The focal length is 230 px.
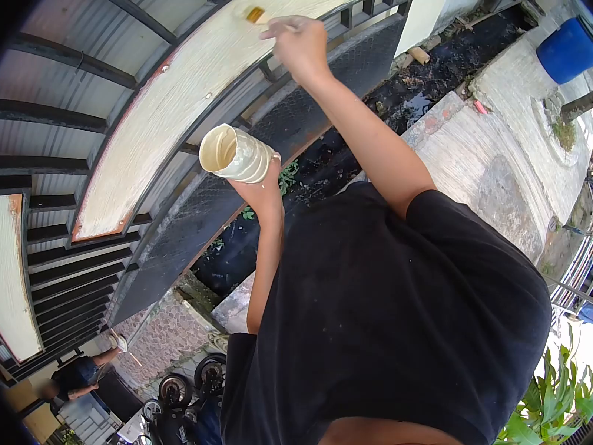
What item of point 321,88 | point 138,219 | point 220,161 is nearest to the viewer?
point 321,88

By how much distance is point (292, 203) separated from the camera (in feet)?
5.914

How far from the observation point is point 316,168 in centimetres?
169.4

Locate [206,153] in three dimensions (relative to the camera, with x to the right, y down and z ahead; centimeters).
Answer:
(-15.6, -11.7, 36.0)

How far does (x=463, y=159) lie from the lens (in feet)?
3.848

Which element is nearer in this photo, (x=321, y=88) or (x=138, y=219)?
(x=321, y=88)

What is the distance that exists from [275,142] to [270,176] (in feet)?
1.918

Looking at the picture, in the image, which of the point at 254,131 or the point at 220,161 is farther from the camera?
the point at 254,131

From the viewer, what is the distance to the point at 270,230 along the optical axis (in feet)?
1.373

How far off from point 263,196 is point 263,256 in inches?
4.34

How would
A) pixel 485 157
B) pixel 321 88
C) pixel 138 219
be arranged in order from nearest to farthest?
pixel 321 88 < pixel 138 219 < pixel 485 157

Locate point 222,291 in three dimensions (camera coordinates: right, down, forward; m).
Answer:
(-0.710, 0.650, 2.023)

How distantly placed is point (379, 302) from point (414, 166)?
0.691 feet

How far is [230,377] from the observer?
278 millimetres

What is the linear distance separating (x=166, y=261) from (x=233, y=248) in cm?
91.7

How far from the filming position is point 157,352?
1887 millimetres

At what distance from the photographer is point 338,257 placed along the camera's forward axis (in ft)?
0.933

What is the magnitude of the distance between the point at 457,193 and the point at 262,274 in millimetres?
1398

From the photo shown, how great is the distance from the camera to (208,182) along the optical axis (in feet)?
2.614

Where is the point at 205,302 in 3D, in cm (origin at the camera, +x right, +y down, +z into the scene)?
(-75.5, 65.3, 170.5)

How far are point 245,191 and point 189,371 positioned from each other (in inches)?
99.55

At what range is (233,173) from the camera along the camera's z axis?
35.0 centimetres
